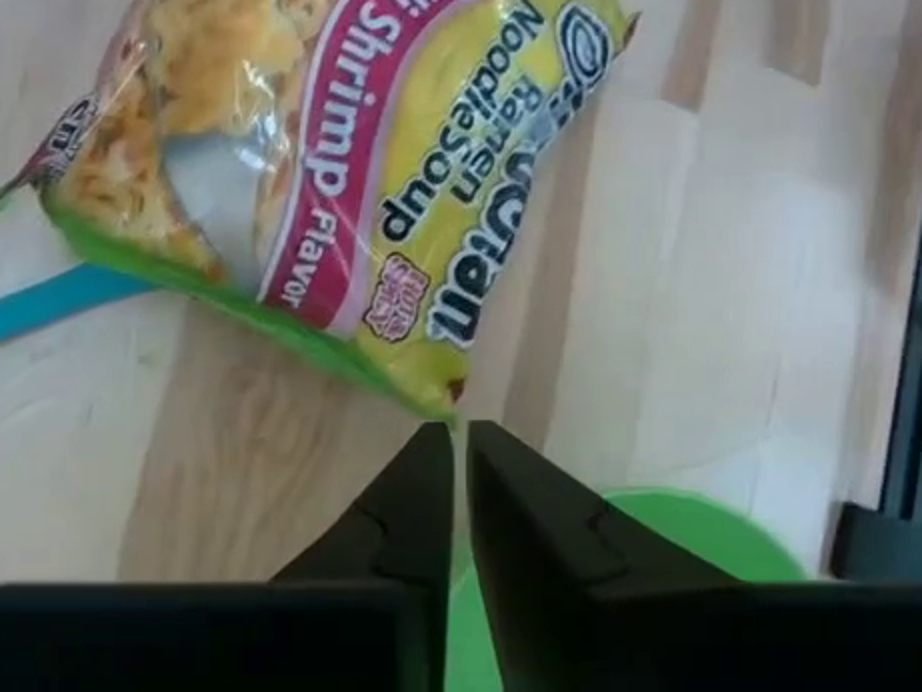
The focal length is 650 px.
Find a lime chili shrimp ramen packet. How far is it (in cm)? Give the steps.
Pixel: (285, 169)
Edge pixels: (129, 13), (525, 199)
Span in pixels = √((525 - 129)² + (199 - 13)²) = 438 px
Physical span ≈ 9.3 cm
Distance from the camera = focal length · physical span / span in pixels = 650 · 9.3 / 438 = 13.8 cm
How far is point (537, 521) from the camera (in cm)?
7.1
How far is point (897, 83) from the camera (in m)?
0.232
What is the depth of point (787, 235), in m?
0.215
